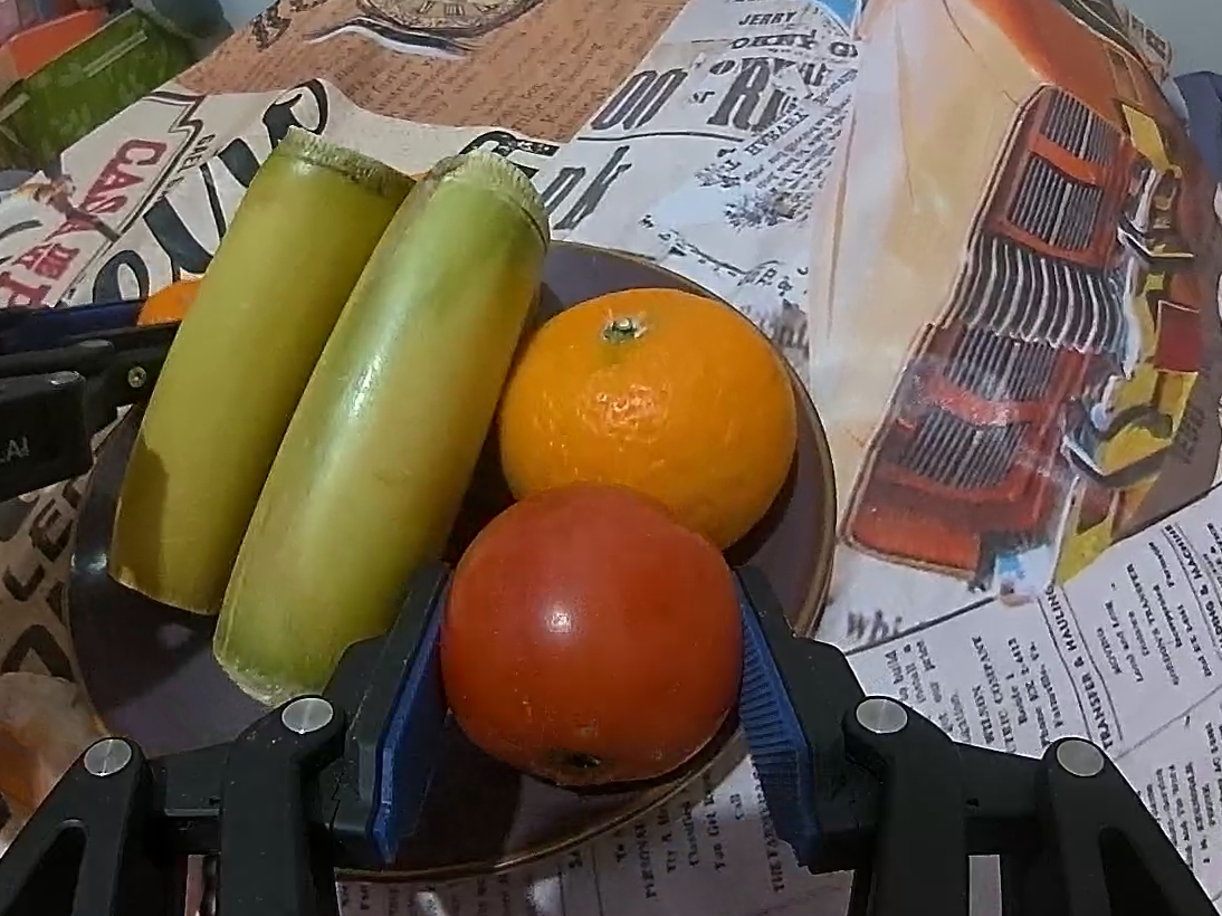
What's the red tomato at [591, 647]'s width? No need to be exact.
Answer: 4cm
how far is the dark round plate at [156, 683] from the red tomato at [591, 647] in real life
No need to be exact.
Answer: 11cm
what depth is the newspaper-print cloth at [1118, 522] at
No need to be exact.
Answer: 13cm
